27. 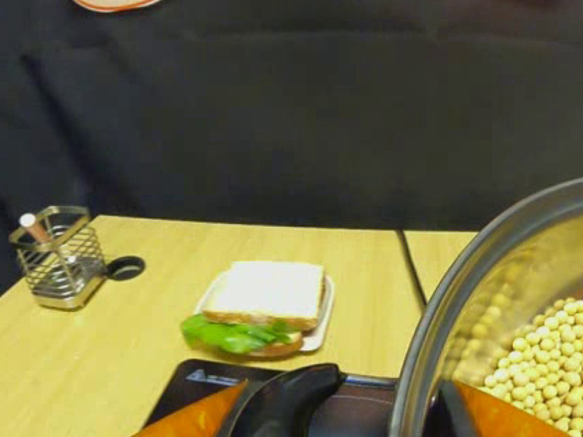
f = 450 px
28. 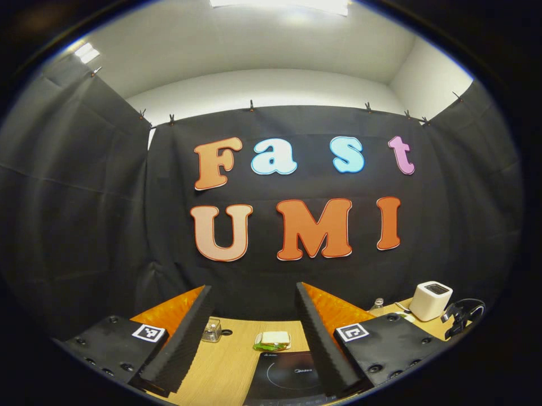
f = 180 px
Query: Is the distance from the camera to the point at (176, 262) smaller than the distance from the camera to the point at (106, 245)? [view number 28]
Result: no
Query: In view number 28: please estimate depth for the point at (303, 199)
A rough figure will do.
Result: Seen from the camera, the point at (303, 199) lies at a depth of 78 centimetres.
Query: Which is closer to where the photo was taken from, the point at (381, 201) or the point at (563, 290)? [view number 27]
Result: Between the point at (381, 201) and the point at (563, 290), the one more in the foreground is the point at (563, 290).
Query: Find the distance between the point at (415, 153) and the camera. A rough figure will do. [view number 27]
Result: The camera is separated from the point at (415, 153) by 55 centimetres.
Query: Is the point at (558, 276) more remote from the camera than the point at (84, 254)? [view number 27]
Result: no
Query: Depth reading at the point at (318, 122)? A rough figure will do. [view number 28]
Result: The distance between the lens and the point at (318, 122) is 89 centimetres.
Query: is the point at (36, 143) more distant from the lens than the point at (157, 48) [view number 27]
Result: yes
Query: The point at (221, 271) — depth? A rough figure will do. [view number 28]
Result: The estimated depth of the point at (221, 271) from the camera is 75 centimetres.
